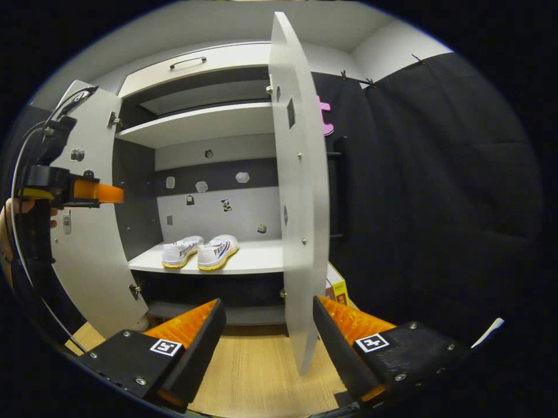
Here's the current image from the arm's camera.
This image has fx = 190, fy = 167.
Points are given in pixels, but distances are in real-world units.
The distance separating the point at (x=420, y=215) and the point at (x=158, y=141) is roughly 48.1 inches.
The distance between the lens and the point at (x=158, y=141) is 21.2 inches.
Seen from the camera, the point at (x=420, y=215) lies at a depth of 28.8 inches.
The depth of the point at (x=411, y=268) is 29.9 inches.
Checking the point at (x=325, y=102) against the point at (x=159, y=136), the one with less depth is the point at (x=159, y=136).
